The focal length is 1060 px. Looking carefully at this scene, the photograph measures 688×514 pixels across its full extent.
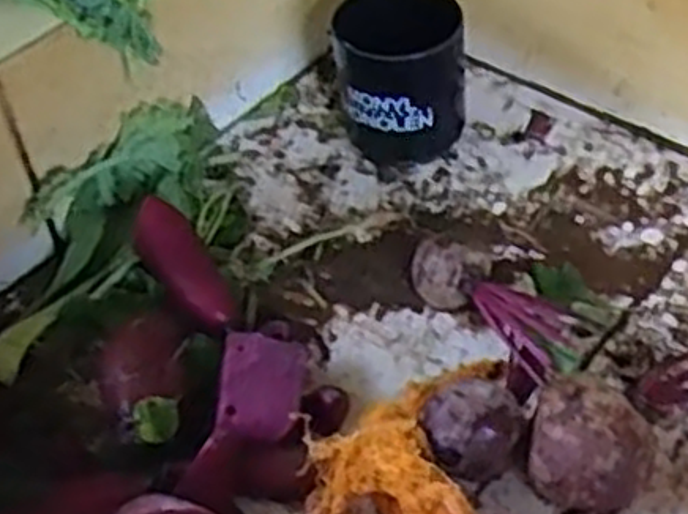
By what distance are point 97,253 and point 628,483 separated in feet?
1.132

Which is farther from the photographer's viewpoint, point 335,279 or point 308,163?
point 308,163

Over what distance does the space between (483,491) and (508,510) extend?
0.016 metres

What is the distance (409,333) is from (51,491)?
0.212 meters

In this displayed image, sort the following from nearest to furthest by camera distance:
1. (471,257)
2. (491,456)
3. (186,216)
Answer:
(491,456), (471,257), (186,216)

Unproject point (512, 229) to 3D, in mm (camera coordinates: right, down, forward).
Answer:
(105, -17, 658)

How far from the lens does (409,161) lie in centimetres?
70.8

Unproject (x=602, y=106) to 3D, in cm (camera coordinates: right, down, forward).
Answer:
(17.8, -10.4, 71.7)

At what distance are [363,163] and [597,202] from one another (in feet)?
0.524

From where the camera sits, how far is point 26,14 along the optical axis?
0.597 m

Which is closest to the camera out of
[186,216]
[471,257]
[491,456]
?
[491,456]

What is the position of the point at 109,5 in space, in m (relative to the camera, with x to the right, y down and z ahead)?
(-0.133, -0.143, 0.603)

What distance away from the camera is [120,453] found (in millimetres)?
529

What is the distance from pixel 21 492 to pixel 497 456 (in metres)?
0.231

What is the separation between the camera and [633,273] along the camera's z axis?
2.051 feet

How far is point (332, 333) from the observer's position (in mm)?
616

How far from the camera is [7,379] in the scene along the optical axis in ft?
1.956

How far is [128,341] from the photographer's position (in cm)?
55.9

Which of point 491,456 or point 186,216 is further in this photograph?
point 186,216

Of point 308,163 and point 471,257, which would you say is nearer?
point 471,257

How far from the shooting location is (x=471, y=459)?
0.507 meters

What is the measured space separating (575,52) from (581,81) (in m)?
0.023

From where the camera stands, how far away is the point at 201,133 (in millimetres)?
703
